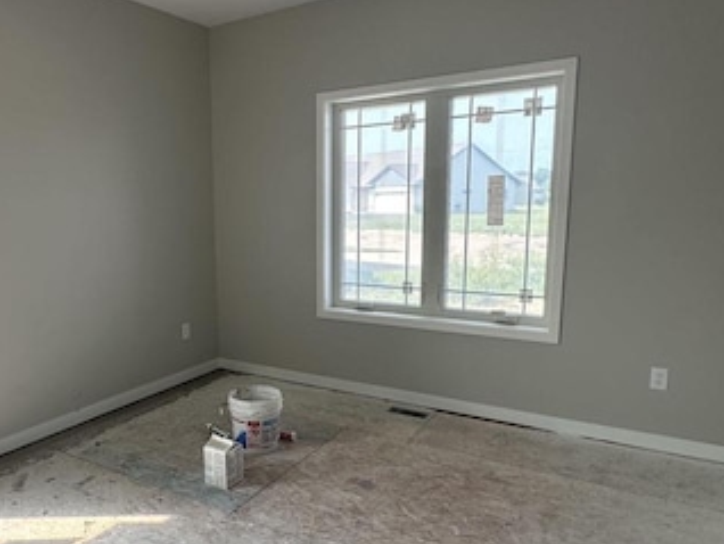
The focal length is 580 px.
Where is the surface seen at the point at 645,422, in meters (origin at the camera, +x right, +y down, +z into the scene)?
(1.44, 0.81, 3.41)

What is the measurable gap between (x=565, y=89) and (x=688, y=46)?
525 mm

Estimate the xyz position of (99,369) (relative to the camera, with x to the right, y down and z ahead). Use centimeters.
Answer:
(-172, 63, 343)

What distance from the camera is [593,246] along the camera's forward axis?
3.42 m

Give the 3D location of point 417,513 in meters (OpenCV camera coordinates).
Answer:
(0.21, 1.06, 2.57)

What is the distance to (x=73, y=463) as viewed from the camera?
2776 millimetres

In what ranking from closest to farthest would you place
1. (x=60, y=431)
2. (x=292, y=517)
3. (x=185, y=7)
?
(x=292, y=517) → (x=60, y=431) → (x=185, y=7)

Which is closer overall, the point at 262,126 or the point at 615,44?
the point at 615,44

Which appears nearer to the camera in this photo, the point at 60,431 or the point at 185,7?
the point at 60,431

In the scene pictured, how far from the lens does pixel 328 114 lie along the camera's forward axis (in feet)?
13.1

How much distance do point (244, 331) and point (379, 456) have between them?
1.78 meters

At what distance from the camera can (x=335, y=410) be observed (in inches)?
147

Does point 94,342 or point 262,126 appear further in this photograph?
point 262,126

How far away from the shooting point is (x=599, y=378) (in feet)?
11.4

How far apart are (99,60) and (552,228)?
2.84 m

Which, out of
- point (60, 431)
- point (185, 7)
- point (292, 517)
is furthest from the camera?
point (185, 7)

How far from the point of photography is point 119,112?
351cm

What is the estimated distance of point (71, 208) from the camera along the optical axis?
320 centimetres

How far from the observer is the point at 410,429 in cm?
349

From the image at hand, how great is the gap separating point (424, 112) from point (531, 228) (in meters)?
0.96

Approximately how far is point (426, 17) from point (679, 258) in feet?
6.27

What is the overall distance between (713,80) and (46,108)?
3.37 m

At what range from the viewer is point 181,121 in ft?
13.3
